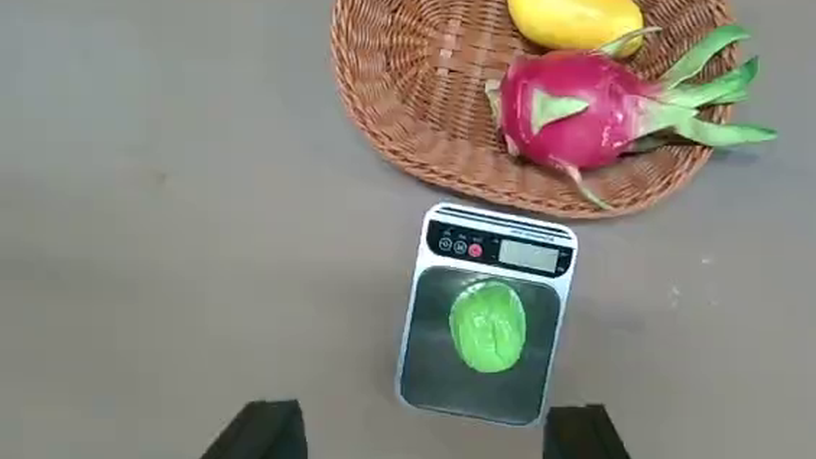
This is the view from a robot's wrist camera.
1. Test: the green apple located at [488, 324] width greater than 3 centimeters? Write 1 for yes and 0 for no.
1
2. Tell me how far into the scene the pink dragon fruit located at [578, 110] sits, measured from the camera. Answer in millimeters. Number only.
401
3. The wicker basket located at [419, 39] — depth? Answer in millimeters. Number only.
521
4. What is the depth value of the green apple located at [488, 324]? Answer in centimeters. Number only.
45.5
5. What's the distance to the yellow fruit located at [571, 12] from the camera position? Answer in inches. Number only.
18.0
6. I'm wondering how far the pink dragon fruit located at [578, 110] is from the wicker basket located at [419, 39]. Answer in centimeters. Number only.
19.6
